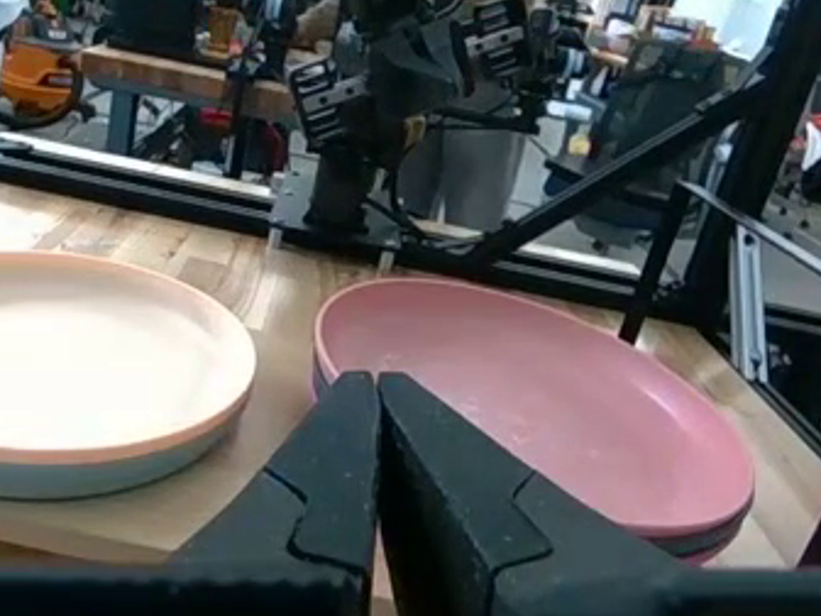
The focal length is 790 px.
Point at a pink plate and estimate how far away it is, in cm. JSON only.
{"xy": [563, 389], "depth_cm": 40.6}
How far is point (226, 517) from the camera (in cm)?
6.6
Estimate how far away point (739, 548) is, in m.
0.414
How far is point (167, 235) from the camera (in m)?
0.710
